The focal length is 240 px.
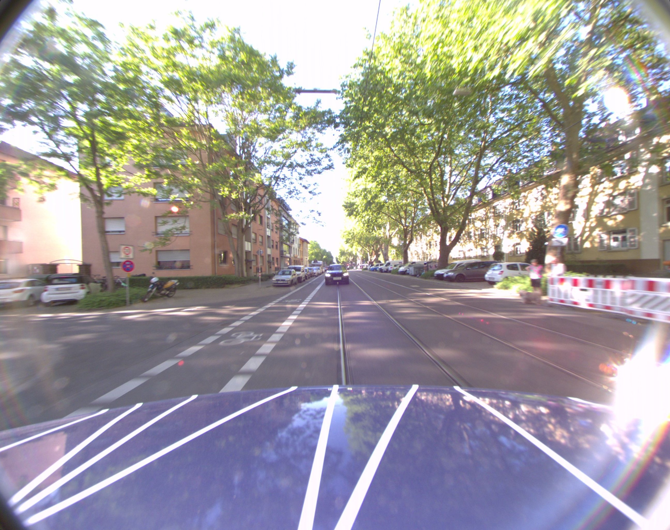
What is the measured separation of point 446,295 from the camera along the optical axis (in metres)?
11.4

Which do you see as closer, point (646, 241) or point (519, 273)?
point (519, 273)

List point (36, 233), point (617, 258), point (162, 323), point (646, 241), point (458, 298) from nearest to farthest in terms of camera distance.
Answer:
point (162, 323)
point (458, 298)
point (646, 241)
point (617, 258)
point (36, 233)

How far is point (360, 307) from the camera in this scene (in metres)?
9.05

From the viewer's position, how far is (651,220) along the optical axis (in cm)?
1682

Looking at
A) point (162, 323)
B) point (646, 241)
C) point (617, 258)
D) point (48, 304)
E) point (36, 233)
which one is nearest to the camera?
point (162, 323)

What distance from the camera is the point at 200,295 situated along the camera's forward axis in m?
14.5

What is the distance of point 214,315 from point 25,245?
26487 millimetres

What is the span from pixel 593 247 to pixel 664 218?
4.81 metres

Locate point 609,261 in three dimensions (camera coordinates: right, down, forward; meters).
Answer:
(22.87, -0.49, 19.66)

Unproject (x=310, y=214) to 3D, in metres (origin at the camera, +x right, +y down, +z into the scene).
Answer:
(-2.35, -4.93, 21.73)

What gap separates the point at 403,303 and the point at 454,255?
113 ft

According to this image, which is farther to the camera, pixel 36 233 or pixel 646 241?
pixel 36 233

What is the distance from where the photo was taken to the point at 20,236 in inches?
825

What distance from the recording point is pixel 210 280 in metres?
17.1

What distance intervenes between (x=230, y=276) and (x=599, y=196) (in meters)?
32.3

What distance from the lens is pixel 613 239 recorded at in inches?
778

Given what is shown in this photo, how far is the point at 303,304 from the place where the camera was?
409 inches

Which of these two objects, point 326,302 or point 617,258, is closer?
point 326,302

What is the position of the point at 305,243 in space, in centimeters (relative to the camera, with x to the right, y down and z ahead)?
(-975, -764, 7528)

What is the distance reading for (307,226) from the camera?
2580 cm

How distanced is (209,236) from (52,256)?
17.8 meters

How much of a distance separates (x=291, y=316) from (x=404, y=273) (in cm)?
2987
